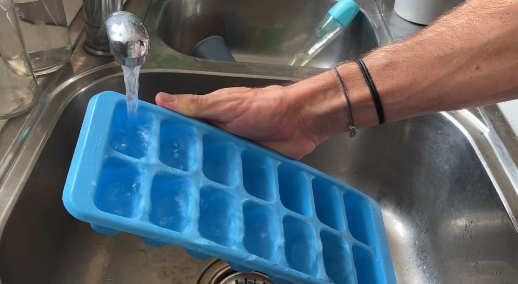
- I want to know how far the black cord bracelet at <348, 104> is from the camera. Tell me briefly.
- That's 572 mm.
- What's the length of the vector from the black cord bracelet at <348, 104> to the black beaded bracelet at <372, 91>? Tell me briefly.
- The distance is about 26 mm.
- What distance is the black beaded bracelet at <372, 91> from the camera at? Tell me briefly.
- The black beaded bracelet at <372, 91> sits about 557 mm away.
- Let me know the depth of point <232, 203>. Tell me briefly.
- I'd say 505 mm.
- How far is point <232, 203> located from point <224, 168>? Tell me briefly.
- About 42 mm.
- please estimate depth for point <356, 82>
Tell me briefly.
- 568 mm or so.
